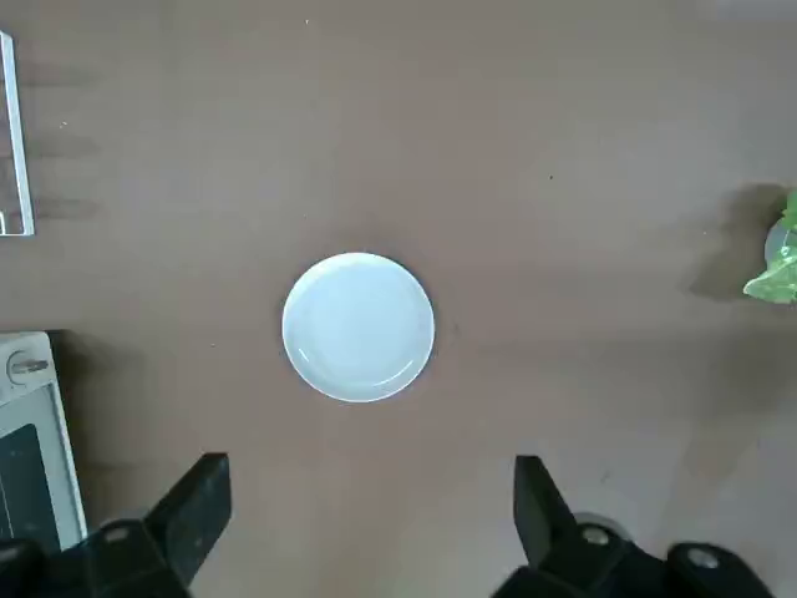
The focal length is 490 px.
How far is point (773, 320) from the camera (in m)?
0.608
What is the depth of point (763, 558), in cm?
66.1
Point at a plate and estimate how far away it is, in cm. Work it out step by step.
Pixel: (358, 317)
Endpoints: (283, 327), (433, 327)
Size in the image = 433 - 283 = 150 px
Physical size ≈ 18.4 cm
Distance from the camera = focal length × physical size / size in the image = 490 × 18.4 / 150 = 60.1 cm
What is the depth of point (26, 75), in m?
0.558
